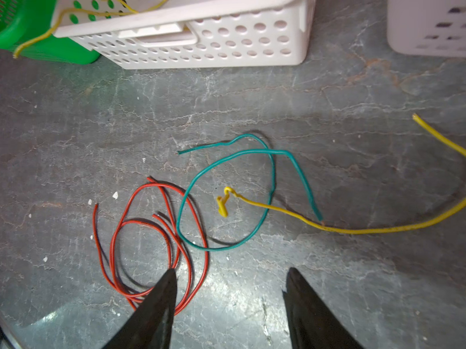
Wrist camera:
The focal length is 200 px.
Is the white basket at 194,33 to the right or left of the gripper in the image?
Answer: left
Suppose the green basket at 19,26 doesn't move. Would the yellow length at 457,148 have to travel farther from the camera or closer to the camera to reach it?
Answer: farther
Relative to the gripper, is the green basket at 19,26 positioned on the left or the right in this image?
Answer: left
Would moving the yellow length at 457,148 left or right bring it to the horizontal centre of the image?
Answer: left
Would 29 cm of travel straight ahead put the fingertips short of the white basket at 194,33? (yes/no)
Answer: No
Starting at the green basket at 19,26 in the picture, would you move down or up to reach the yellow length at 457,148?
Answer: down
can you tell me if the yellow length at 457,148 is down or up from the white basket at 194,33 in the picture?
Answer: down
